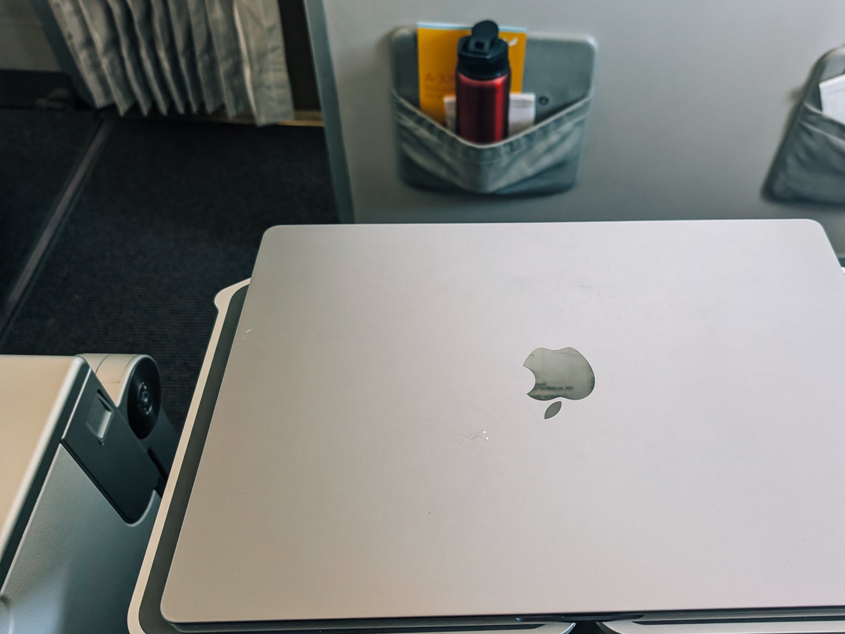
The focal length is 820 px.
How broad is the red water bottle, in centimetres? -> 7.4cm
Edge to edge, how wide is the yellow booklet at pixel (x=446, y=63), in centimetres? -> 16.7cm
